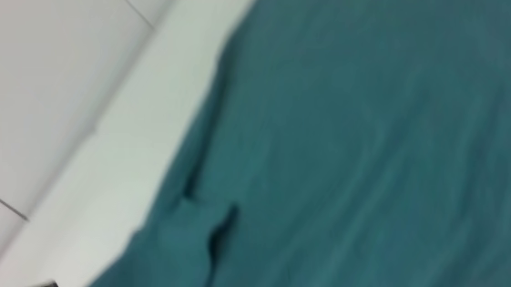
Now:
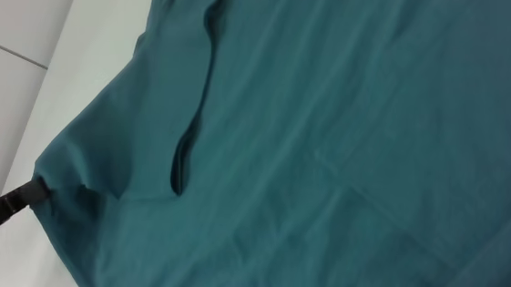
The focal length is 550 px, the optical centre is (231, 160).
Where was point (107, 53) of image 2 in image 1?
[94, 228]
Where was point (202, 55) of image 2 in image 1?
[198, 274]
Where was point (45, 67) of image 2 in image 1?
[26, 218]
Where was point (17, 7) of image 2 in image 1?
[14, 156]
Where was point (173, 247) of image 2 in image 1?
out of view
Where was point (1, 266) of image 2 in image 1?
out of view
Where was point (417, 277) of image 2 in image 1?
out of view
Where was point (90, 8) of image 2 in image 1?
[87, 174]
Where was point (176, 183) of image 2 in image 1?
out of view
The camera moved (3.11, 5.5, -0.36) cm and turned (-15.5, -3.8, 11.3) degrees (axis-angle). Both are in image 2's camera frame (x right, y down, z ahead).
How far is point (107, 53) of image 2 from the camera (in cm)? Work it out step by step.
Match in image 1: (94, 228)
Lens distortion: small
With the camera's turn undone = (94, 228) rotated by (15.5, 3.8, -11.3) degrees = (134, 101)
Parallax in y = 101 - 53 = 48 px
Pixels from centre = 101 - 160 = -59 px
Depth = (focal length * move down - pixels from centre * move ahead) / parallax = (550 * 5.5 - (-59) * (-0.36)) / 48 = (3025 - 21.24) / 48 = 3003.76 / 48 = 62.6 cm
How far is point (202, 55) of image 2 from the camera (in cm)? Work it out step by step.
Match in image 1: (198, 274)
Lens distortion: small
With the camera's turn undone = (198, 274) rotated by (15.5, 3.8, -11.3) degrees = (243, 125)
Parallax in y = 125 - 55 = 70 px
Pixels from centre = 125 - 160 = -35 px
Depth = (focal length * move down - pixels from centre * move ahead) / parallax = (550 * 5.5 - (-35) * (-0.36)) / 70 = (3025 - 12.6) / 70 = 3012.4 / 70 = 43.0 cm
